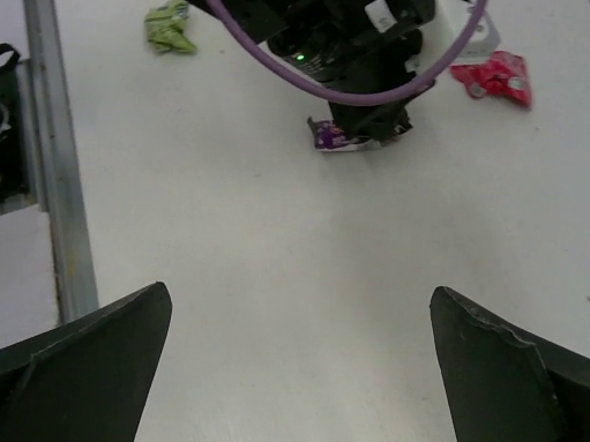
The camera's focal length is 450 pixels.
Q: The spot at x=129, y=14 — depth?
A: about 66.9 cm
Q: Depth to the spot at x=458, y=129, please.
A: about 53.2 cm
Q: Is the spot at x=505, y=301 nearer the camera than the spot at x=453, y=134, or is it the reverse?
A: the spot at x=505, y=301
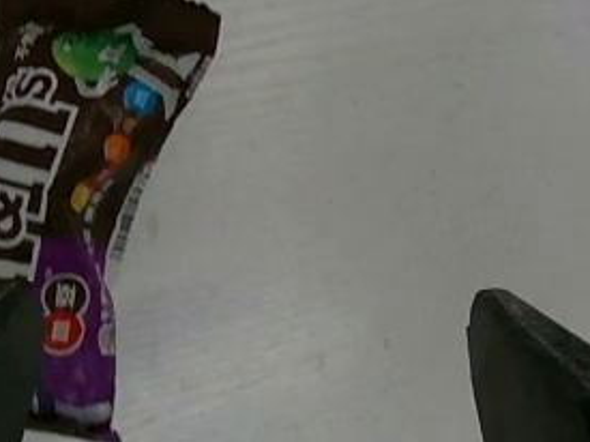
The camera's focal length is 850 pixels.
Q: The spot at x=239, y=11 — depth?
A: about 25.3 cm
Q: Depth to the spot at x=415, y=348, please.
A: about 28.6 cm
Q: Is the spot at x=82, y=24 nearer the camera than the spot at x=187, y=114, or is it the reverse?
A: the spot at x=82, y=24
